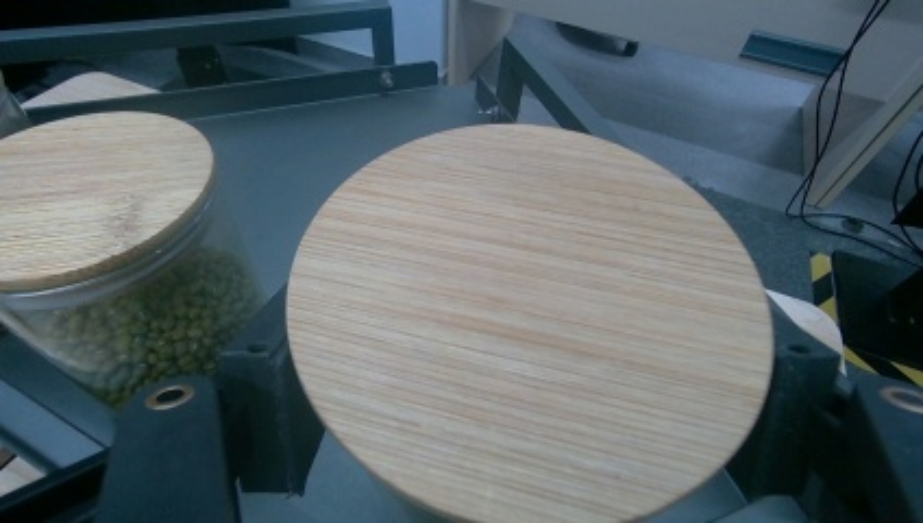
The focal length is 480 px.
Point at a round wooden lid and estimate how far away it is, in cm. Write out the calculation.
Position in the image: (530, 330)
Edges: (288, 322), (769, 322)
Size in pixels = 769 - 288 = 481 px
Real size ≈ 7.0 cm
Depth = focal length · real size / size in pixels = 480 · 7.0 / 481 = 7.0 cm
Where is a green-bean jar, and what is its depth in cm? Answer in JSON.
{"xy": [133, 295], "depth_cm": 11.6}
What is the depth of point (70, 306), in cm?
11.0
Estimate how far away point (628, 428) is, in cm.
6.0
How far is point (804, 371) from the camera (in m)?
0.070
